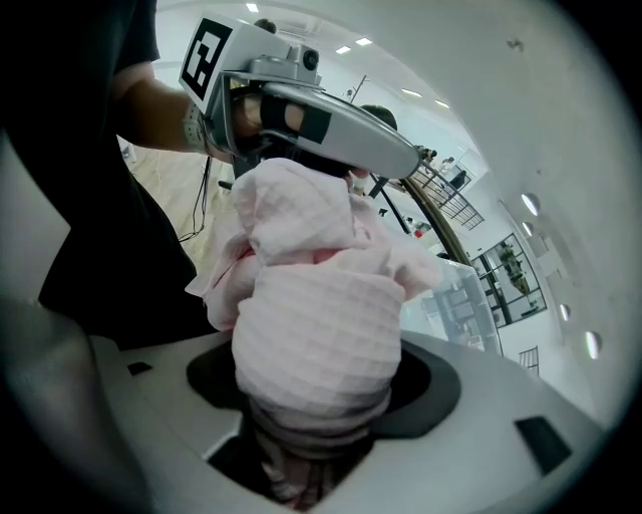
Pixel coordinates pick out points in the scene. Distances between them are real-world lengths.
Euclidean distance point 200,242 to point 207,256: 7.3 inches
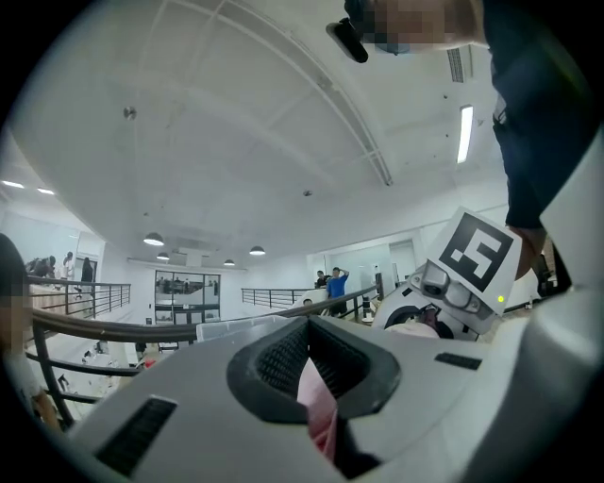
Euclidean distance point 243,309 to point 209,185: 262.8 inches
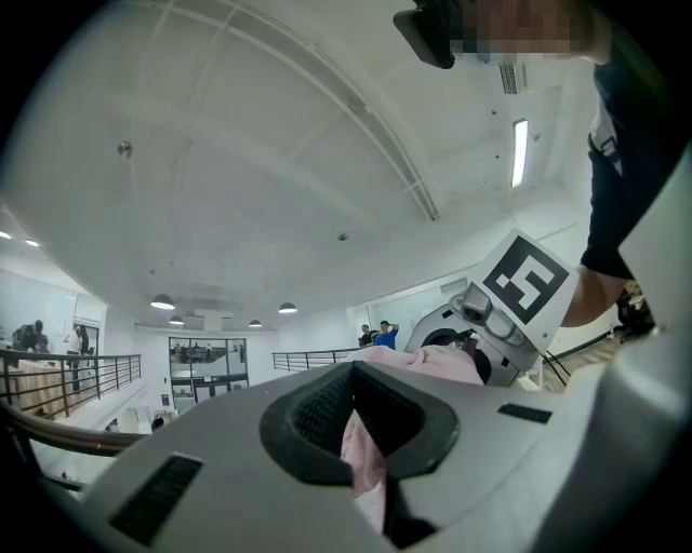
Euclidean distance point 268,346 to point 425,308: 268.8 inches
